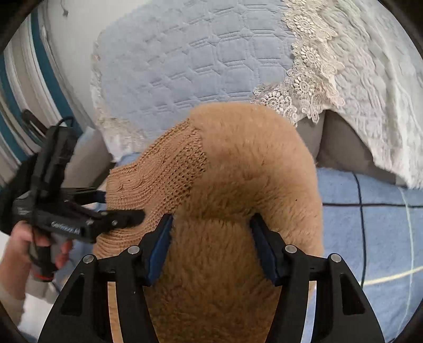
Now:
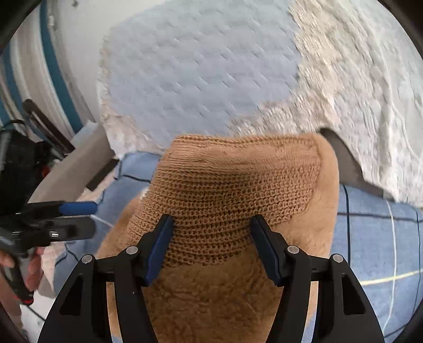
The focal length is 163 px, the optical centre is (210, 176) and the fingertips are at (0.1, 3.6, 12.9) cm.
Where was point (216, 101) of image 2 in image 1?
[207, 91]
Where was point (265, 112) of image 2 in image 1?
[261, 97]
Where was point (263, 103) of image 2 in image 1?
[258, 87]
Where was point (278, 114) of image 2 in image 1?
[275, 97]
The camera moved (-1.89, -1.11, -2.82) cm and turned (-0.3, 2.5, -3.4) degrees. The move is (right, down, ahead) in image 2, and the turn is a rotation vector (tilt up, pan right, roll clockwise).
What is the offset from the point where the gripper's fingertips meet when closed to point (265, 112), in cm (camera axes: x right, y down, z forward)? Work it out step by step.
Match in image 1: (261, 97)
Lens distortion: too large to triangulate
Depth ~ 28.2 cm
Right of the camera ~ 10.5 cm
Down from the camera ~ -12.3 cm
Offset = (right, down, depth) - fingertips = (10.5, -12.3, 28.2) - (0.1, 3.6, 12.9) = (10.4, -15.9, 15.3) cm
Would the fingertips close on that exact spot? no
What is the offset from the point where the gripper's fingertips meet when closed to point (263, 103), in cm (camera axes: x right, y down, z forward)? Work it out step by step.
Match in image 1: (258, 87)
Lens distortion: too large to triangulate
Depth ~ 27.2 cm
Right of the camera ~ 10.1 cm
Down from the camera ~ -13.8 cm
Offset = (right, down, depth) - fingertips = (10.1, -13.8, 27.2) - (0.1, 3.6, 12.9) = (10.0, -17.4, 14.3) cm
Would the fingertips close on that exact spot? no
